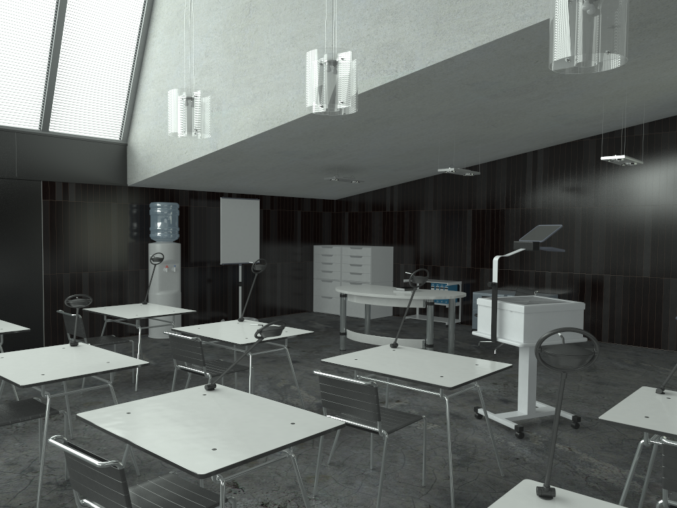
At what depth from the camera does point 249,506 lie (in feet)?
10.1

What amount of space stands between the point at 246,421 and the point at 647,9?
3749 mm

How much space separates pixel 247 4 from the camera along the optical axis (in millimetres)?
6035

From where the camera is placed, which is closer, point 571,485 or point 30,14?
point 571,485

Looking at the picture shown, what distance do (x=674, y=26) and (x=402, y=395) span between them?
3556 mm

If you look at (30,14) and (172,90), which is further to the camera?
(30,14)

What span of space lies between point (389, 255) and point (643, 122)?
4177mm

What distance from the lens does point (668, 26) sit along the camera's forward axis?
14.1ft

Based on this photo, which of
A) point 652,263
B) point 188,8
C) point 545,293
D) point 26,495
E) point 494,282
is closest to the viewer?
point 26,495

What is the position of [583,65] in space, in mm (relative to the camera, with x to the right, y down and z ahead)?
(1222, -942, 2925)

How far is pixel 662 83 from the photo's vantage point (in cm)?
564

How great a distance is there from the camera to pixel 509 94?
18.1 ft

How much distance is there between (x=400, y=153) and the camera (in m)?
7.44

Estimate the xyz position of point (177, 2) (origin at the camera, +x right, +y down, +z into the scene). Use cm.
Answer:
(-189, -295, 687)

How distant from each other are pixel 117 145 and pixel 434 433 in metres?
5.57

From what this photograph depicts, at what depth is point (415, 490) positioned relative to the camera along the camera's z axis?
10.7 ft

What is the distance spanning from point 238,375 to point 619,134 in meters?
5.53

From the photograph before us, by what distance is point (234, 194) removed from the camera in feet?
29.4

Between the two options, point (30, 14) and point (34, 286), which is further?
point (34, 286)

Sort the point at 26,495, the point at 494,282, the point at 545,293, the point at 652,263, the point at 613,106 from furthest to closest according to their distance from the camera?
1. the point at 545,293
2. the point at 652,263
3. the point at 613,106
4. the point at 494,282
5. the point at 26,495

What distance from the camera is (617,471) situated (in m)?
3.53

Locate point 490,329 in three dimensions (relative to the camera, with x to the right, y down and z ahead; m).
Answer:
(1.11, 0.55, 4.30)

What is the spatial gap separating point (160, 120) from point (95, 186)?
47.2 inches
